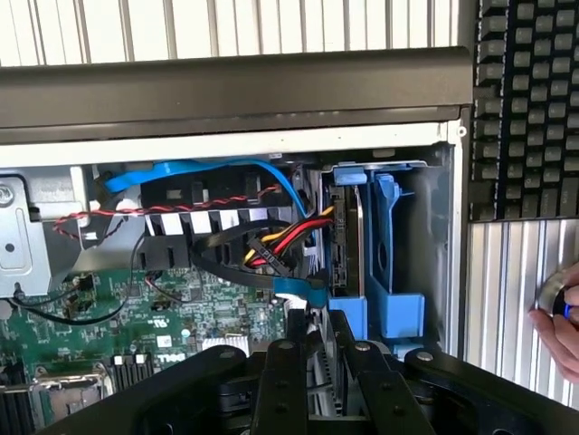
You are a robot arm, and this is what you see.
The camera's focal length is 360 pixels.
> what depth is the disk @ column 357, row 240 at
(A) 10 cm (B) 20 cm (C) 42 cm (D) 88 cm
B
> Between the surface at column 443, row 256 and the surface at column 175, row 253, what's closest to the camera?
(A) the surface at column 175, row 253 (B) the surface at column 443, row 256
B
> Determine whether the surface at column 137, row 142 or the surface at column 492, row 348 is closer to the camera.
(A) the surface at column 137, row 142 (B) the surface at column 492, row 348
A
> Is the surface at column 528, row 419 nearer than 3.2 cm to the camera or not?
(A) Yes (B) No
B
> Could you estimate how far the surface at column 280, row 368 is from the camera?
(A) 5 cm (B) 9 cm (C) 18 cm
B
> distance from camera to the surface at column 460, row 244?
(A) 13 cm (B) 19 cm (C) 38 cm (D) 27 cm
B
